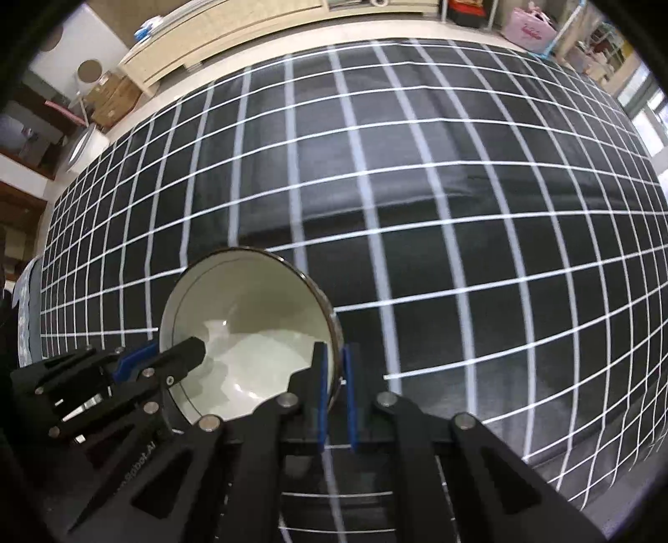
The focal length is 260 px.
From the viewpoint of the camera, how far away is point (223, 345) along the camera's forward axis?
16.0 cm

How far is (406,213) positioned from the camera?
0.646ft

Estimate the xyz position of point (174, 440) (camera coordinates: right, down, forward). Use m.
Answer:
(-0.048, 0.047, 0.055)

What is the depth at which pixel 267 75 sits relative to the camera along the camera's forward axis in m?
0.253

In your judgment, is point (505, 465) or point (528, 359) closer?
point (505, 465)

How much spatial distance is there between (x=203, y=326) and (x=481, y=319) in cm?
20.5

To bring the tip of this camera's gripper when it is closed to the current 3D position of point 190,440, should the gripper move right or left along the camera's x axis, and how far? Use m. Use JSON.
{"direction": "left", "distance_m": 0.044}

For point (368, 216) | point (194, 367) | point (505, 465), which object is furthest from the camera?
point (368, 216)

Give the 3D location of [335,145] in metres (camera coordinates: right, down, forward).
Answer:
(0.000, -0.130, 0.215)

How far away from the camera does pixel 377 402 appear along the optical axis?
0.079 metres

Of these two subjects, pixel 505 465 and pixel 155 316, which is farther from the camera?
pixel 155 316

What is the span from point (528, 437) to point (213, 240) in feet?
1.122

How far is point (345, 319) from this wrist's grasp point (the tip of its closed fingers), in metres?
0.059

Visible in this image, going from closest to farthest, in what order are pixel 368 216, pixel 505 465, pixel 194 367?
pixel 505 465 → pixel 194 367 → pixel 368 216

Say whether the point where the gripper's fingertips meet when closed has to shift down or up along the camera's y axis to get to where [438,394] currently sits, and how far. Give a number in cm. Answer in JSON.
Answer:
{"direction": "down", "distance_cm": 4.6}

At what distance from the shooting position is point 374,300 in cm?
18.6

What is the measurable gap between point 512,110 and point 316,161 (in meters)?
0.260

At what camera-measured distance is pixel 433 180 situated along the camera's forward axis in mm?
199

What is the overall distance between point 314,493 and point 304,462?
0.113 ft

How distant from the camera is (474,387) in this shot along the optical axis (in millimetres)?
165

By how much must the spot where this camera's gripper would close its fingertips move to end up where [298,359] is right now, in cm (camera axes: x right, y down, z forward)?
(-2.5, 1.1, 2.7)

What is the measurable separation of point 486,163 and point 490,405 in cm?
21.8

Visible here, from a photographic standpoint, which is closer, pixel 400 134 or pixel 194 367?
pixel 194 367

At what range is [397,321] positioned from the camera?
0.596 ft

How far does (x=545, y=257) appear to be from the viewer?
17.5cm

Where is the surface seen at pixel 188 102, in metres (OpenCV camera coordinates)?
(-0.228, -0.283, 0.273)

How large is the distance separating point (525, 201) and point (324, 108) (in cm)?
22.5
